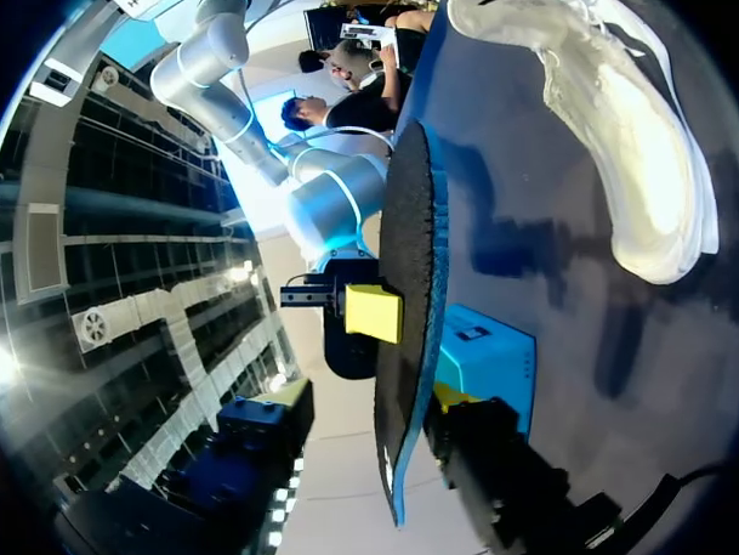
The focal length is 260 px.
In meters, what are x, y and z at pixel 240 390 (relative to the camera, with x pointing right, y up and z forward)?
(-2.959, -2.579, 4.960)

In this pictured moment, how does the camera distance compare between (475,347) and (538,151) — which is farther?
(475,347)

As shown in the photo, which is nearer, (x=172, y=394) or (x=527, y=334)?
(x=527, y=334)

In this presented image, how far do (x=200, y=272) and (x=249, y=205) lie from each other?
3.792m

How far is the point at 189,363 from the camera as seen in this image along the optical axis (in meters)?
3.725

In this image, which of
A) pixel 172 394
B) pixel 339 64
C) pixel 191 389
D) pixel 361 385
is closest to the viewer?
pixel 339 64

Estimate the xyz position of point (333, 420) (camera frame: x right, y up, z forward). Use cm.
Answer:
(-37.1, -145.6, 230.9)

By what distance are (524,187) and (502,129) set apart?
0.097 m

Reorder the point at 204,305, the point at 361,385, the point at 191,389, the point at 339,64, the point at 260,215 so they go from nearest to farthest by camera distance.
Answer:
the point at 339,64 → the point at 260,215 → the point at 361,385 → the point at 191,389 → the point at 204,305

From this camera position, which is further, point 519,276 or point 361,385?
point 361,385

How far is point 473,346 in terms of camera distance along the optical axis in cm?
38.4

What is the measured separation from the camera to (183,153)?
13.414ft

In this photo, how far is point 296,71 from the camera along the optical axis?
1720mm

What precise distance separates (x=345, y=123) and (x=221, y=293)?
203.72 inches

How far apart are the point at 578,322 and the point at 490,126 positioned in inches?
12.51

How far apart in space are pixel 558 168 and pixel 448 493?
195.6 centimetres

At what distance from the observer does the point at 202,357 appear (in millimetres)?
4090

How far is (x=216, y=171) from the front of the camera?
17.107 ft

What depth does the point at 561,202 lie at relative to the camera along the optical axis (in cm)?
23.6

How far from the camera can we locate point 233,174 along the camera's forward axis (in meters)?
1.629

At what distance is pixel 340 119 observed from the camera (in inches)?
47.15

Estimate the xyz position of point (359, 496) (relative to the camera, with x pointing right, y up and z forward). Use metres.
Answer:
(-0.072, -1.639, 1.411)

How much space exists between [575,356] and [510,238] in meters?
0.215
